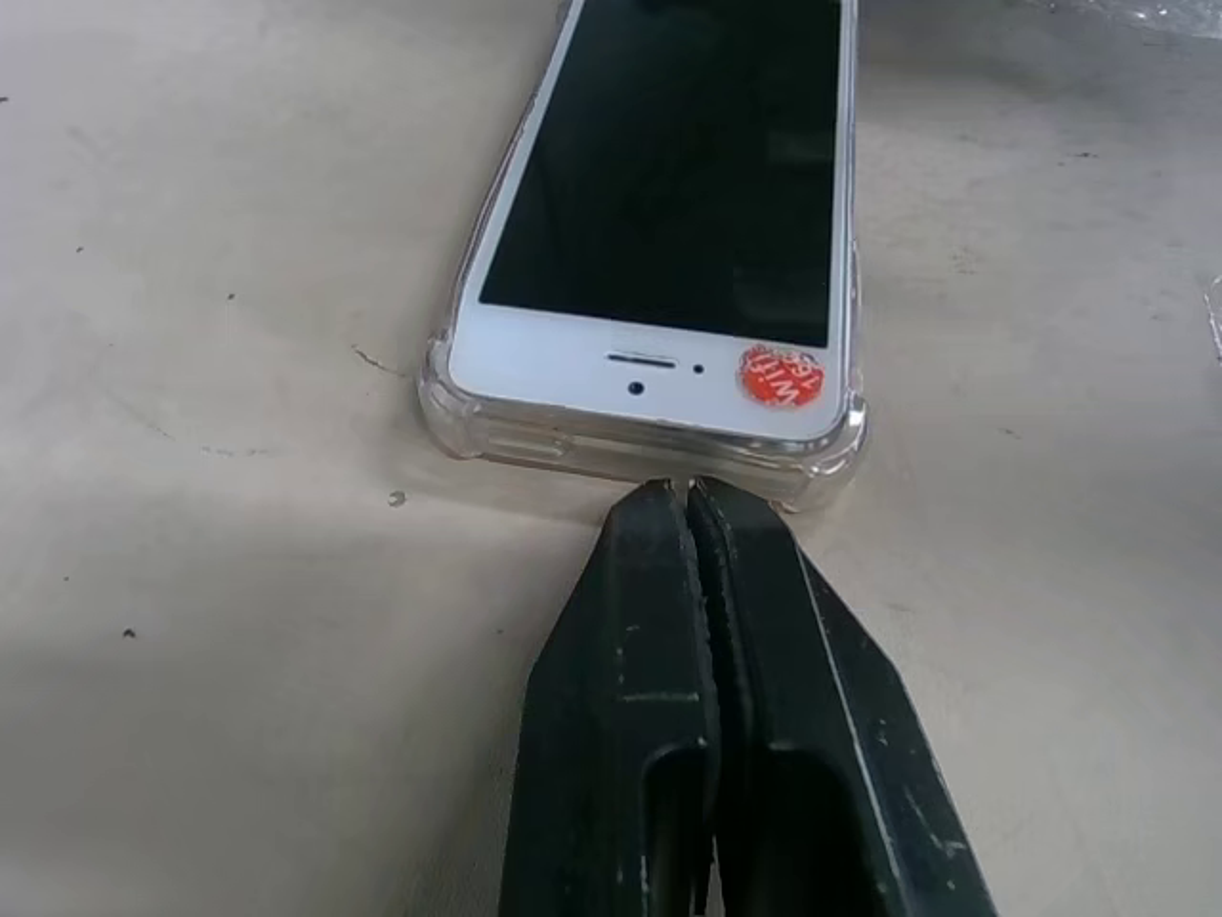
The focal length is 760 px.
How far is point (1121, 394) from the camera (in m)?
0.11
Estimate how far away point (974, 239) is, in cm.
13.1
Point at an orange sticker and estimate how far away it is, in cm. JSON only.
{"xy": [778, 377], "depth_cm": 10.0}
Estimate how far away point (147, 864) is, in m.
0.08
